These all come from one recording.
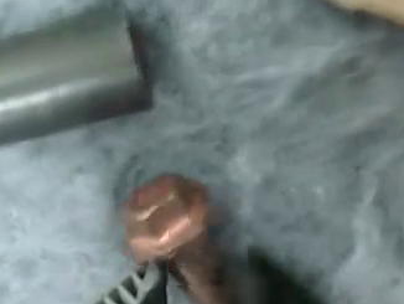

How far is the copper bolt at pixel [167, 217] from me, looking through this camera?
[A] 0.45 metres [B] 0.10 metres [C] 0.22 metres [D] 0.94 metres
[B] 0.10 metres
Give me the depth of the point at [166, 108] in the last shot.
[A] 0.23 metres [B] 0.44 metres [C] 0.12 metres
[C] 0.12 metres
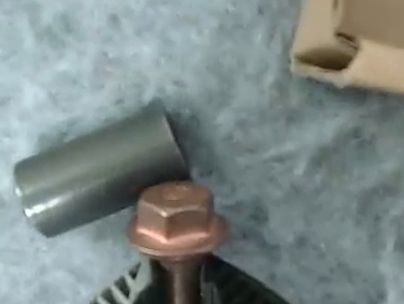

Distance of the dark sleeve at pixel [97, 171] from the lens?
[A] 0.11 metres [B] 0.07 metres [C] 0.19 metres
[A] 0.11 metres
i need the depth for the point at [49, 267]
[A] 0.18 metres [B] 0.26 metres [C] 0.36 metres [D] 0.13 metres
[D] 0.13 metres
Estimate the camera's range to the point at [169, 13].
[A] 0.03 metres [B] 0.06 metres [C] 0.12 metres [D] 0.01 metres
[C] 0.12 metres
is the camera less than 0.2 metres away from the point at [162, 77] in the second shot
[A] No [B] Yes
[B] Yes
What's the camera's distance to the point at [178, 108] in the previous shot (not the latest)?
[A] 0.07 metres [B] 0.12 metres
[B] 0.12 metres
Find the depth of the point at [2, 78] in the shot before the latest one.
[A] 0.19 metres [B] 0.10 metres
[B] 0.10 metres
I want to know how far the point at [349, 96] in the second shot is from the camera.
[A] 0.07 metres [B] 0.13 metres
[B] 0.13 metres
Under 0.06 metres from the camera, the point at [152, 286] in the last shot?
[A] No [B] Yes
[A] No
